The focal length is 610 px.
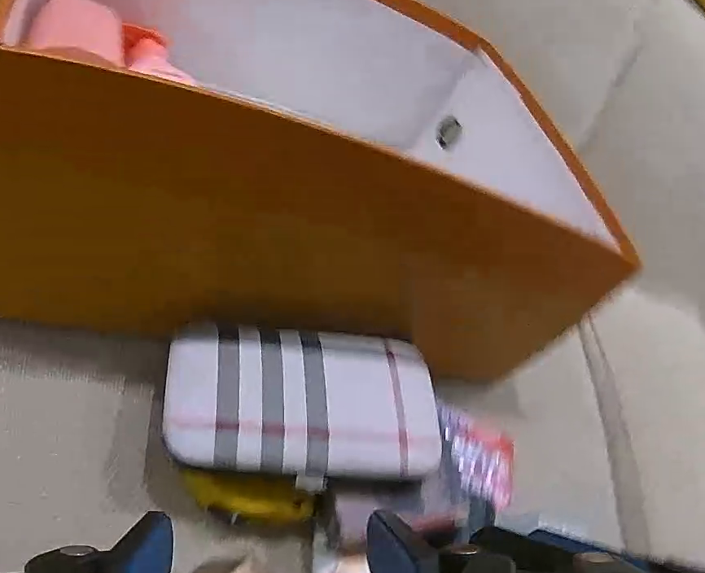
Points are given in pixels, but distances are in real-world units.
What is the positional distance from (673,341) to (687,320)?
0.347ft

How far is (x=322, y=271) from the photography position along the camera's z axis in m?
0.228

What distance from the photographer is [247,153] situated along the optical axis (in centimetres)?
17.9

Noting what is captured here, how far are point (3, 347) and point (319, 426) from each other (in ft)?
0.402

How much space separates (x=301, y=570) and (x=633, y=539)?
252 millimetres

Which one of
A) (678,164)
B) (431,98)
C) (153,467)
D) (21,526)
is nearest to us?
(21,526)

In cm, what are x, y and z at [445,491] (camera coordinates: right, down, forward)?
(3.9, 8.1, 23.6)

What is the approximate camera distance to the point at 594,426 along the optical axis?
1.254 ft

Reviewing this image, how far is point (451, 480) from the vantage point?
24.2 cm

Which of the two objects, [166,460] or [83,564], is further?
[166,460]

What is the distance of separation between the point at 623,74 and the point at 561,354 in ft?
0.900

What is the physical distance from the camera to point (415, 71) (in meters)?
0.407

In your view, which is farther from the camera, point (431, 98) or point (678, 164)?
point (678, 164)

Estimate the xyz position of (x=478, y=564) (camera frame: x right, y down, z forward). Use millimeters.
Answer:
(22, 45, 92)

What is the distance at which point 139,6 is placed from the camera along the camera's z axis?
1.059ft

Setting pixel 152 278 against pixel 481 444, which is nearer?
pixel 152 278

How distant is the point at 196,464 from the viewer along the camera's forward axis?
20.2 cm

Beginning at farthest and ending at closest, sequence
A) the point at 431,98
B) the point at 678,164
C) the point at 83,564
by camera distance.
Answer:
the point at 678,164, the point at 431,98, the point at 83,564

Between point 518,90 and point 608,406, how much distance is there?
0.743 feet

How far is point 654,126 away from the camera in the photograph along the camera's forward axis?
532 millimetres

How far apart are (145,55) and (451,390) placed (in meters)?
0.248

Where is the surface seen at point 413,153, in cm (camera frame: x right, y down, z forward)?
(4.6, -9.8, 44.3)

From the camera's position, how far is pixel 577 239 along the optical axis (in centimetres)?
24.2
